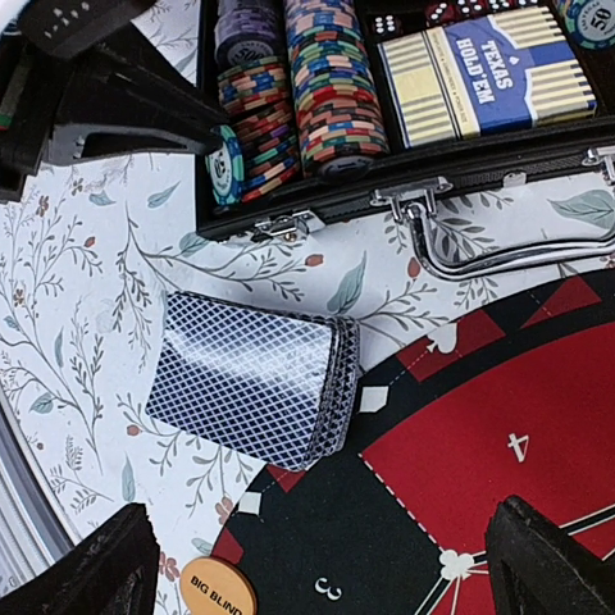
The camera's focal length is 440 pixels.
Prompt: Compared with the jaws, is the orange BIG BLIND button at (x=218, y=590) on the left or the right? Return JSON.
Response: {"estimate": "left"}

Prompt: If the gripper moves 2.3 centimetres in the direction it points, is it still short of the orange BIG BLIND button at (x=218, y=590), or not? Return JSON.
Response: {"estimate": true}

